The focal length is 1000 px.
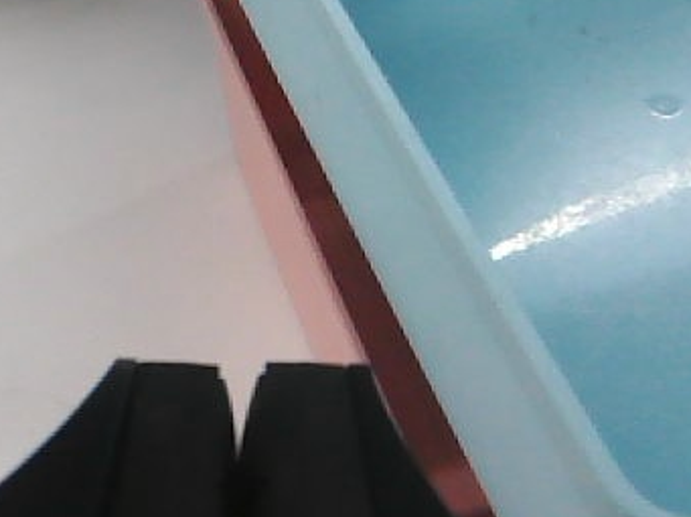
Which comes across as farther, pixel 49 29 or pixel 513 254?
pixel 49 29

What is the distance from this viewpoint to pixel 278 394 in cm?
10.4

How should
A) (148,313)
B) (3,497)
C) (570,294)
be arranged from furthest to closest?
1. (148,313)
2. (570,294)
3. (3,497)

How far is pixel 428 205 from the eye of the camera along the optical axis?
19.7 centimetres

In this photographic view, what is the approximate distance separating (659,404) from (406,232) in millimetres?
113

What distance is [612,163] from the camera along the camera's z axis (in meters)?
0.326

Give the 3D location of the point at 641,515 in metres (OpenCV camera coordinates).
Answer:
(0.042, 0.037, 0.153)

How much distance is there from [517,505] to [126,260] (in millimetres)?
263

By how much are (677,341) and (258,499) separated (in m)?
0.238

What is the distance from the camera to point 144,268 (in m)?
0.427

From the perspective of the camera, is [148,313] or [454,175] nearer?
[454,175]

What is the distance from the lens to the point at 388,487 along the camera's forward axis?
3.57 inches

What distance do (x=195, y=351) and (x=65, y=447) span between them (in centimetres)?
31.3

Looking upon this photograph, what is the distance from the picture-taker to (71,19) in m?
0.526

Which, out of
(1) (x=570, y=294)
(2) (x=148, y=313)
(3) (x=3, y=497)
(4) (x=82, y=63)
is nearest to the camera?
(3) (x=3, y=497)

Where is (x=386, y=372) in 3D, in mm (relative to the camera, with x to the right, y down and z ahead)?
(13, 39, 347)

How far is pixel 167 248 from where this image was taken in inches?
17.14

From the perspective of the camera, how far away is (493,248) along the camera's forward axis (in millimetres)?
328

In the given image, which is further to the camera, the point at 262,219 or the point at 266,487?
the point at 262,219

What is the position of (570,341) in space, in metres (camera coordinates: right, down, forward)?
(0.065, 0.024, 0.304)

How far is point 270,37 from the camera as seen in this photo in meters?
0.287

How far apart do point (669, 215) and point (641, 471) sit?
0.262ft
